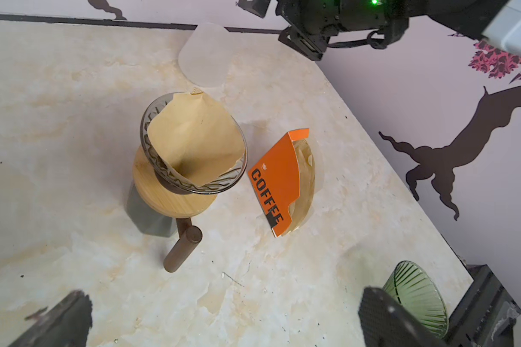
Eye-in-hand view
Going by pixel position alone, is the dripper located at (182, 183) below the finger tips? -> No
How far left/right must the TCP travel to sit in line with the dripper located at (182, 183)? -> Left: 0.033m
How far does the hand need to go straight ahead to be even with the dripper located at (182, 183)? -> 0.149m
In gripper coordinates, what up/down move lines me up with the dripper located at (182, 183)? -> Down: 0.053m
